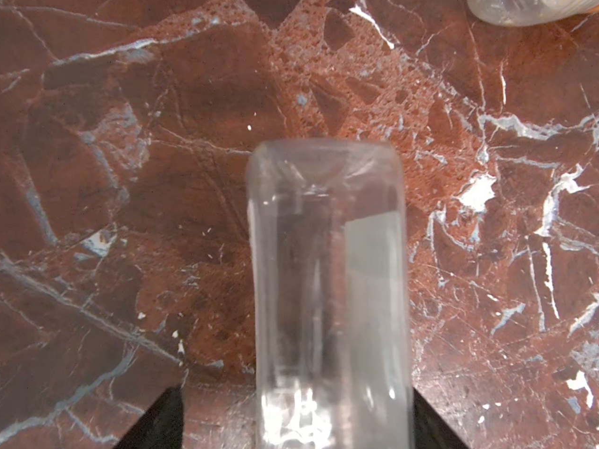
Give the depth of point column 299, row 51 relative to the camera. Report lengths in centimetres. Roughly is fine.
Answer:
Its depth is about 15 cm.
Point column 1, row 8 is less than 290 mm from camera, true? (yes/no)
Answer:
yes
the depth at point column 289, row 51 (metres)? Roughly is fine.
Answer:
Approximately 0.15 m.
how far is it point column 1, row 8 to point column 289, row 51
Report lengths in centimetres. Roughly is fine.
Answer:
Estimated: 12 cm.
